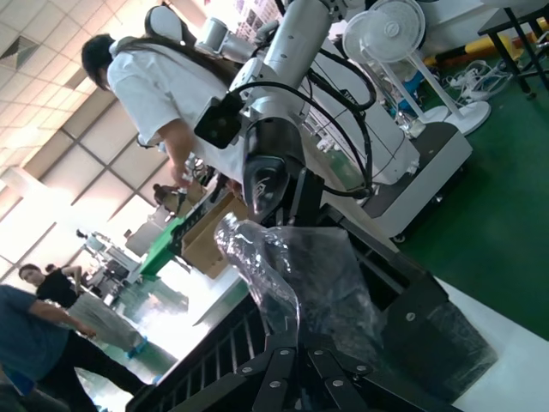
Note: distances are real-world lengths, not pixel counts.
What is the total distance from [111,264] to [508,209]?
6081 millimetres

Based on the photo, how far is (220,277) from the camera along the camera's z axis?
4.200ft

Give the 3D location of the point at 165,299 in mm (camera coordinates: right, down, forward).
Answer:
(-1426, 1265, 4445)

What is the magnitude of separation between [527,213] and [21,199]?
7.104 m

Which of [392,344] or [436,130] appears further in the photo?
[436,130]

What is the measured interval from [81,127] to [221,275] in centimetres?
608.8

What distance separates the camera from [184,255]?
4.227ft

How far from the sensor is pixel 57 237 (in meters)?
6.011

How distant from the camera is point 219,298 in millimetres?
1160

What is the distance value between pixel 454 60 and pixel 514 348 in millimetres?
2821

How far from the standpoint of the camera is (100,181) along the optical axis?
20.470 ft

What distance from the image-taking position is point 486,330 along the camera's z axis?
1.362 ft

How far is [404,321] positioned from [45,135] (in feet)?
24.221

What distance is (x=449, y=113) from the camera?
2.230 meters

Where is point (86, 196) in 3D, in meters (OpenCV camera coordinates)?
(-3.469, -0.139, 6.215)

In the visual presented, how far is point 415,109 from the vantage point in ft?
7.741

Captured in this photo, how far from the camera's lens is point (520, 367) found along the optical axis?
1.190 feet

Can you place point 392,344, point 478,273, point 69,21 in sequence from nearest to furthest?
point 392,344 < point 478,273 < point 69,21

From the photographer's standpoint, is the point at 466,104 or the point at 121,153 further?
the point at 121,153

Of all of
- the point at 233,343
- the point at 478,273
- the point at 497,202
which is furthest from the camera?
the point at 497,202

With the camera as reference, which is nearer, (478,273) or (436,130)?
(478,273)

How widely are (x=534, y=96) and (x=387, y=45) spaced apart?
848mm

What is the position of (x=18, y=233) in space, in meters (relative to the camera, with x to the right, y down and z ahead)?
(-4.507, 0.506, 5.896)
